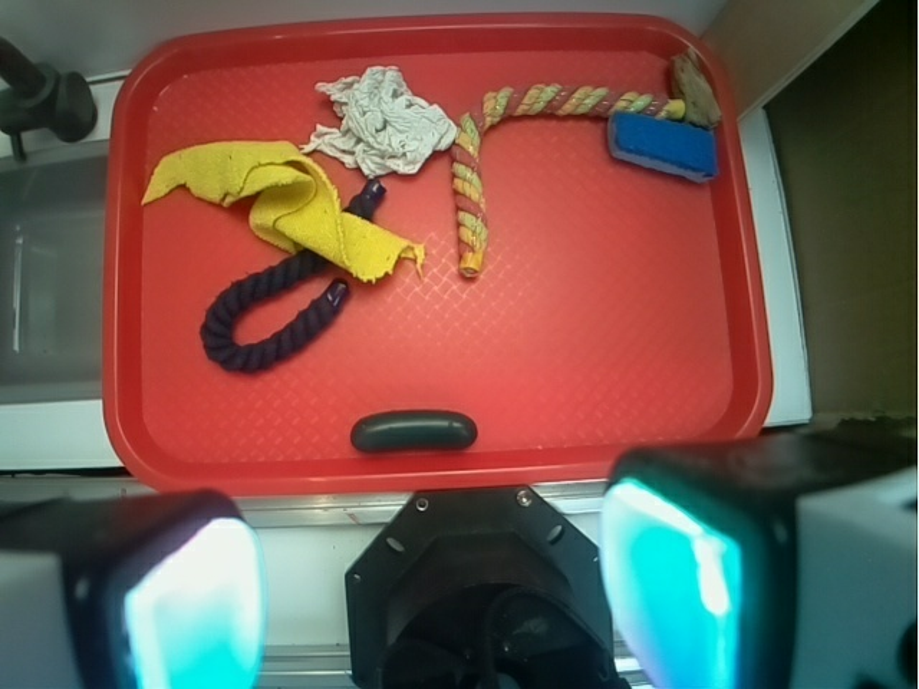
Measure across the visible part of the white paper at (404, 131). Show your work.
Actual span: about 8.4 cm
Edges: (331, 103), (446, 148)
Span in pixels = sqrt((446 - 331)^2 + (148 - 103)^2) = 123 px
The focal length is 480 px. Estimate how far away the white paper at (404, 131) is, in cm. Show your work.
Depth = focal length * actual span / span in pixels = 480 * 8.4 / 123 = 32.8 cm
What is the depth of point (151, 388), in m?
0.297
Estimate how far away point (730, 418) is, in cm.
29.0
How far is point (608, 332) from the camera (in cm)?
29.9
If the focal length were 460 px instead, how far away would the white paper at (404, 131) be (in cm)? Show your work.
Depth = focal length * actual span / span in pixels = 460 * 8.4 / 123 = 31.4 cm
